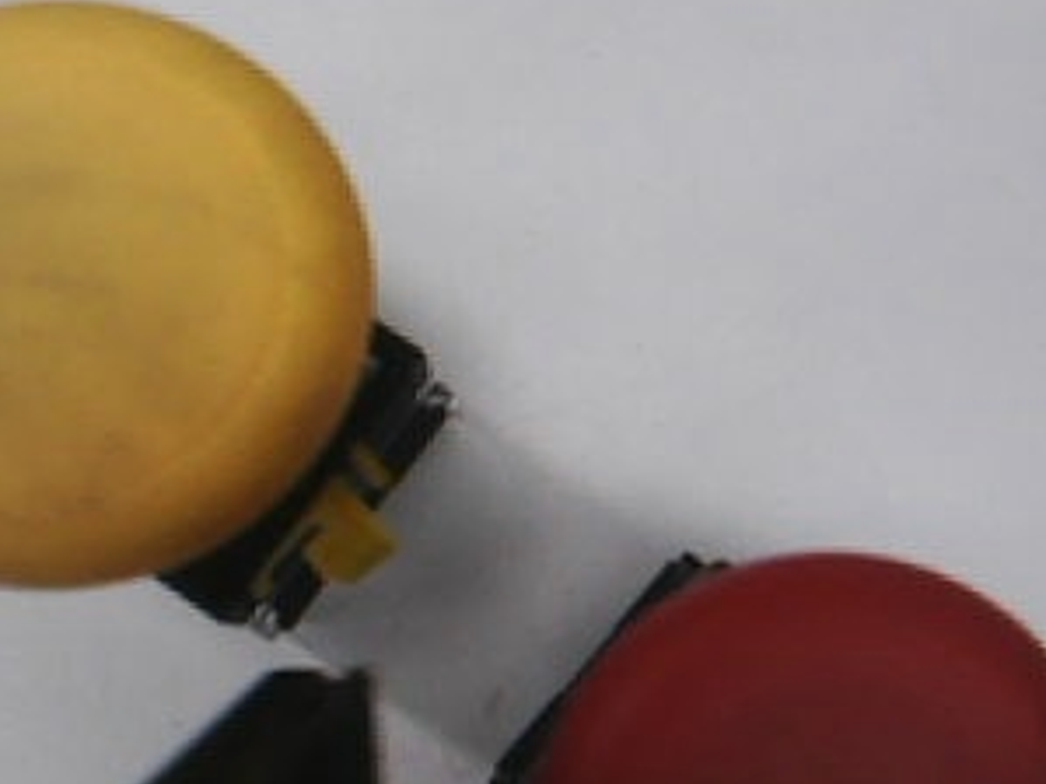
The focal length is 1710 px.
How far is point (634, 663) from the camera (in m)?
0.11
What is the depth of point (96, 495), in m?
0.11
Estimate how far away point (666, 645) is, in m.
0.11
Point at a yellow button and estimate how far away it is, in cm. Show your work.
Pixel: (57, 264)
Opposite edges: (57, 5), (57, 582)
Size in the image = 582 - 5 = 577 px
True size ≈ 3.7 cm
Distance from the camera = focal length × true size / size in the image = 1710 × 3.7 / 577 = 11.0 cm
